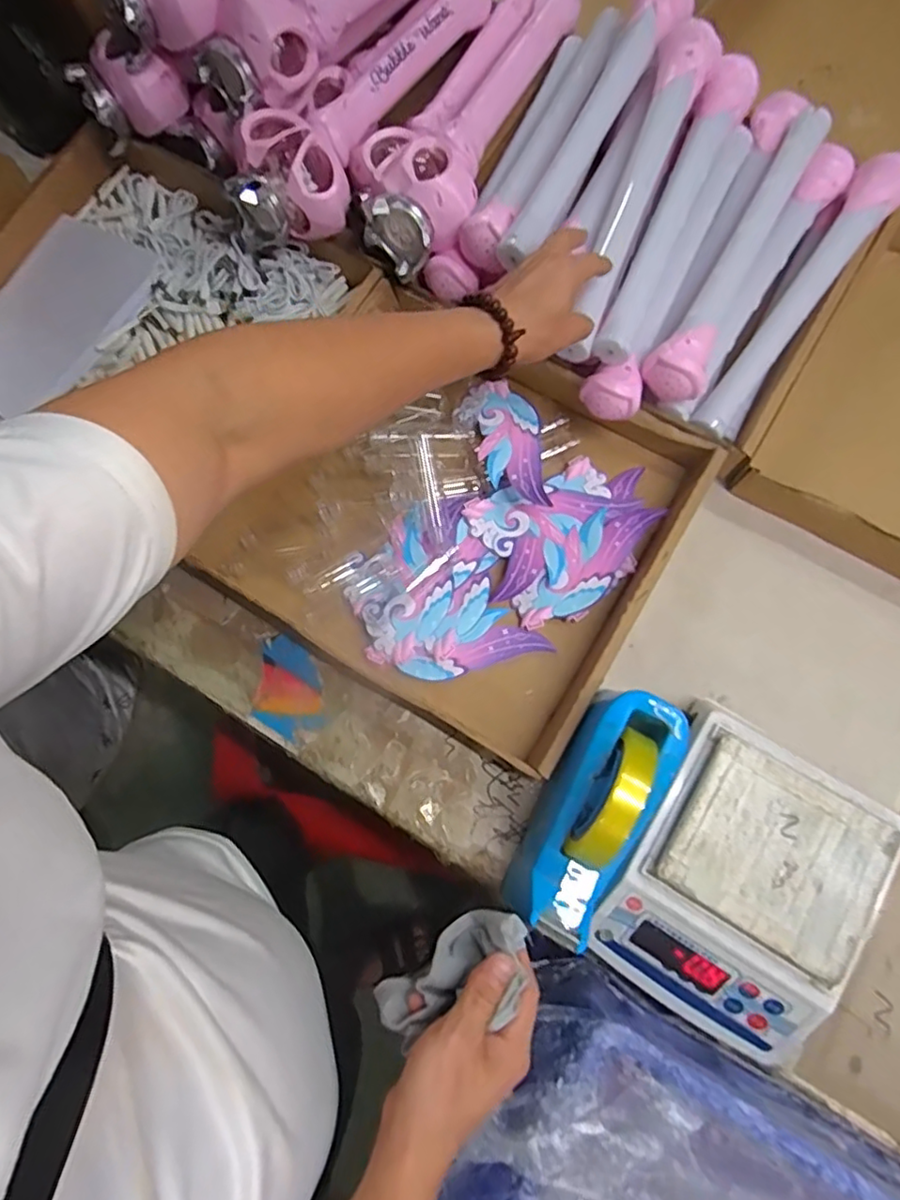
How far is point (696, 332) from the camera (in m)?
0.538
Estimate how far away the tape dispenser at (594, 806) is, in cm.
48.5
